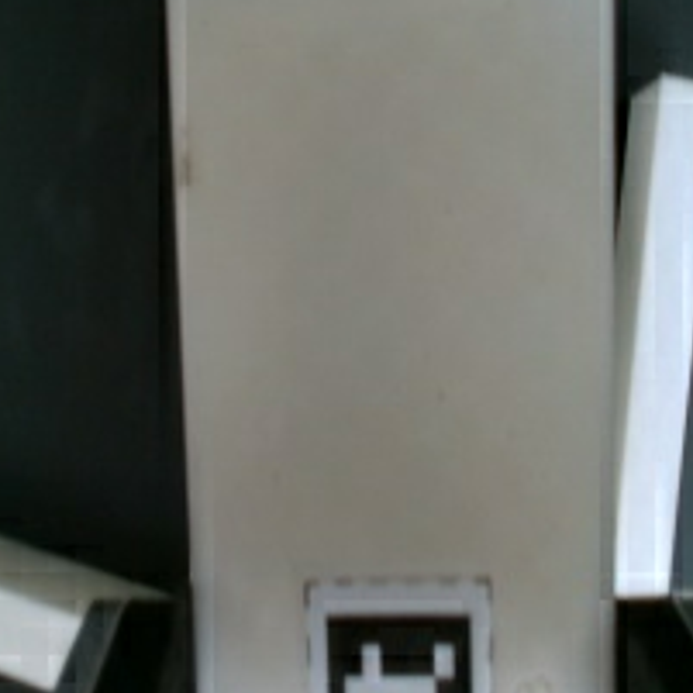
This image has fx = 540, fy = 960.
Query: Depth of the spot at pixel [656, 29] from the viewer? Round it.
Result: Roughly 22 centimetres from the viewpoint.
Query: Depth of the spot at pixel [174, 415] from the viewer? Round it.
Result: Roughly 25 centimetres from the viewpoint.
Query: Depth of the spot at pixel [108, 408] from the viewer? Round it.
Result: Roughly 25 centimetres from the viewpoint.
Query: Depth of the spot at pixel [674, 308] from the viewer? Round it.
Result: Roughly 20 centimetres from the viewpoint.
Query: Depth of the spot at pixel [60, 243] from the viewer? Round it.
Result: Roughly 25 centimetres from the viewpoint.
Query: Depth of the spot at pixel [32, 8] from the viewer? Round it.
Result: Roughly 24 centimetres from the viewpoint.
